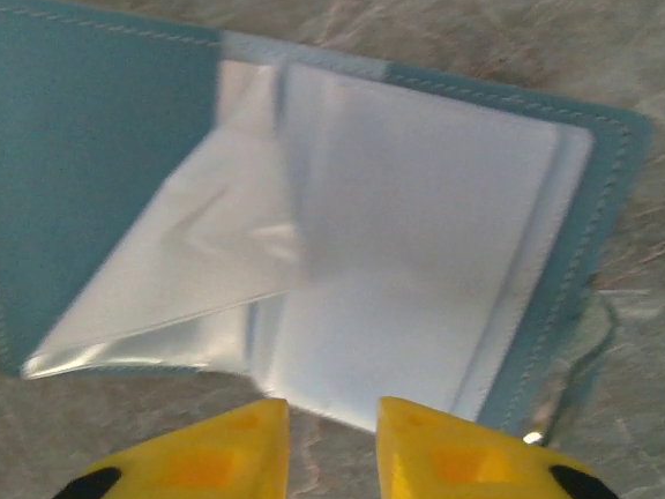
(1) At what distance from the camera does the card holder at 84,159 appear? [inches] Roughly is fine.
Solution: 5
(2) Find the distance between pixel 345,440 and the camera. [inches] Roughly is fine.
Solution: 6
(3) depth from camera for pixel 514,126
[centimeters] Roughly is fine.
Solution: 10
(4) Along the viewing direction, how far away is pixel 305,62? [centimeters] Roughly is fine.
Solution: 11
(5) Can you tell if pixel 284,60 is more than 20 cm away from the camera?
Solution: no
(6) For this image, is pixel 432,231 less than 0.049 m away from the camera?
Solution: no
